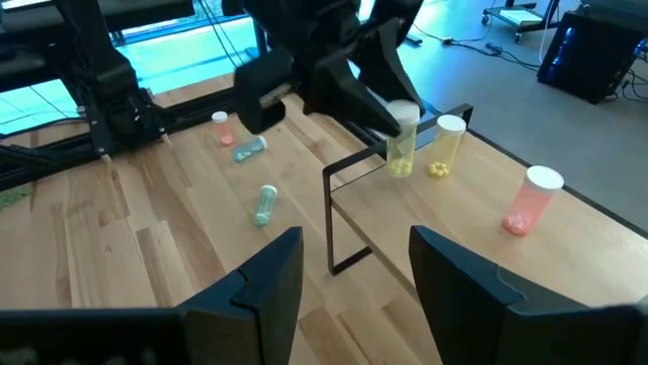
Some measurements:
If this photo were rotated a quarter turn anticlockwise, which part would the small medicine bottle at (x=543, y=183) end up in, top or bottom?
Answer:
Top.
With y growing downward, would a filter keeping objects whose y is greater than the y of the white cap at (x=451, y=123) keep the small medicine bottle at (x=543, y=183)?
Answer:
Yes.
